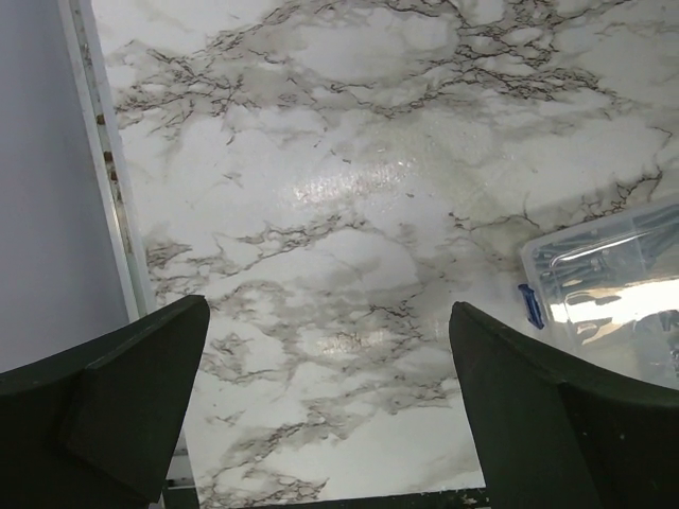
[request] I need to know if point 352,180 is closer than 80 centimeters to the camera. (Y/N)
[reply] Y
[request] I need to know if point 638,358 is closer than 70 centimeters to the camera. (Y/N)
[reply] Y
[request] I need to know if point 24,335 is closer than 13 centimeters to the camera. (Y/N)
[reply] N
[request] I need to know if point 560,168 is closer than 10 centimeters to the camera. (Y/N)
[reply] N
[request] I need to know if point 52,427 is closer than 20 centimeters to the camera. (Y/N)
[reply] Y
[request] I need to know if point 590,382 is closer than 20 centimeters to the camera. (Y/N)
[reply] Y
